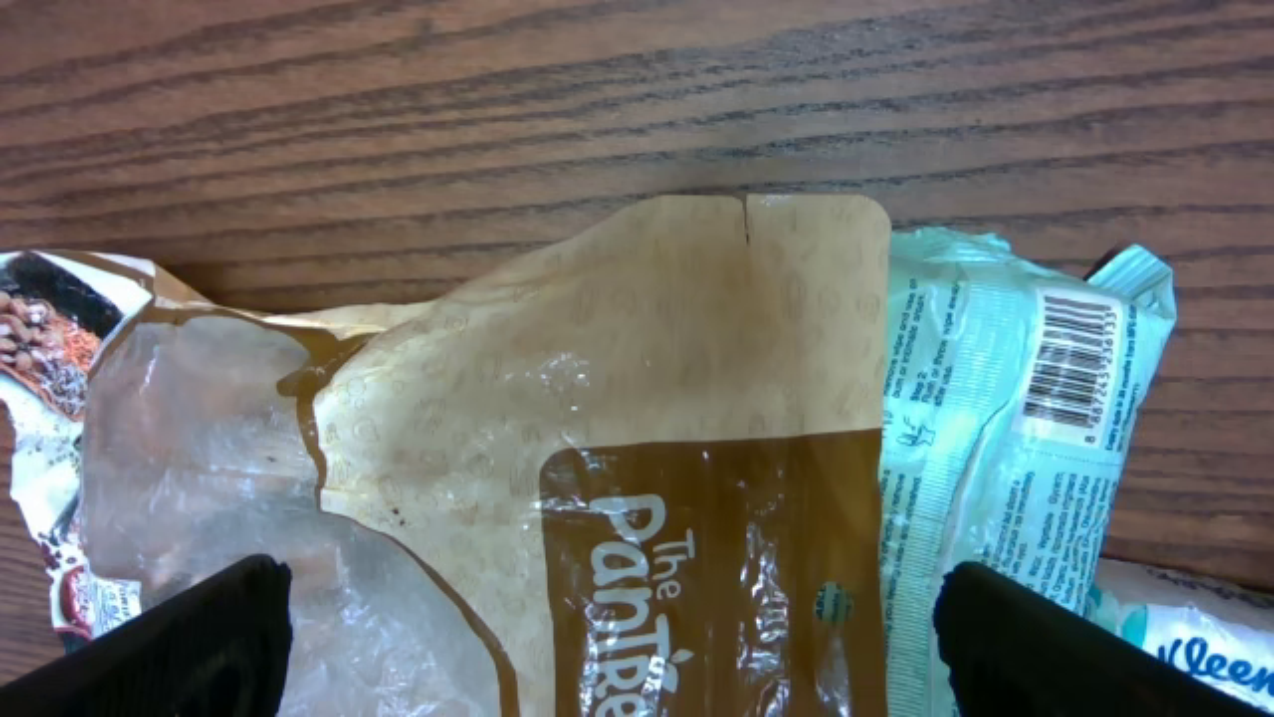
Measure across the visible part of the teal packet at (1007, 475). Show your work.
Real size ≈ 4.4 cm
Opposite edges: (880, 470), (1117, 481)
Size in the image = √((1117 - 880)² + (481 - 470)²) = 237 px
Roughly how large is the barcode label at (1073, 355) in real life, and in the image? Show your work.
Real size ≈ 2.8 cm
Opposite edges: (1059, 439), (1085, 292)
Size in the image = √((1085 - 1059)² + (439 - 292)²) = 149 px
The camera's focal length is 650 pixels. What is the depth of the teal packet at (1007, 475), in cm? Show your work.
Depth = focal length · real size / size in the image = 650 · 4.4 / 237 = 12.1 cm
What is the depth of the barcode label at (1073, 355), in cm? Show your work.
Depth = focal length · real size / size in the image = 650 · 2.8 / 149 = 12.2 cm
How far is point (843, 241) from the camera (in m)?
0.118
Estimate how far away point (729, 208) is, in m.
0.116
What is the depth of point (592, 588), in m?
0.116
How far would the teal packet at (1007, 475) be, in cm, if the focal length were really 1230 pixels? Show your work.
Depth = focal length · real size / size in the image = 1230 · 4.4 / 237 = 22.8 cm
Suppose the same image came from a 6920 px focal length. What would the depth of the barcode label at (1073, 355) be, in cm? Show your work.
Depth = focal length · real size / size in the image = 6920 · 2.8 / 149 = 130.0 cm
